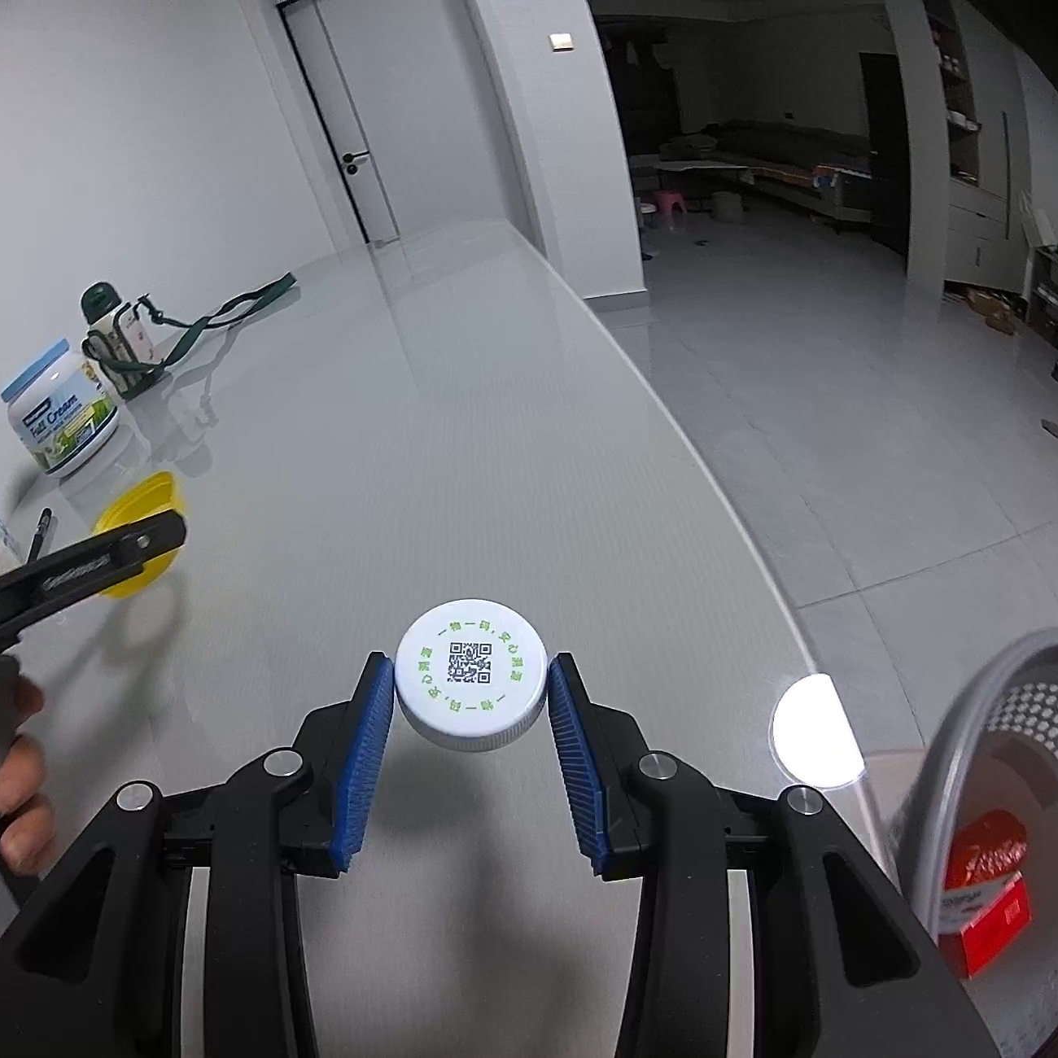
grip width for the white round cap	3.6 cm
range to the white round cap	11.4 cm
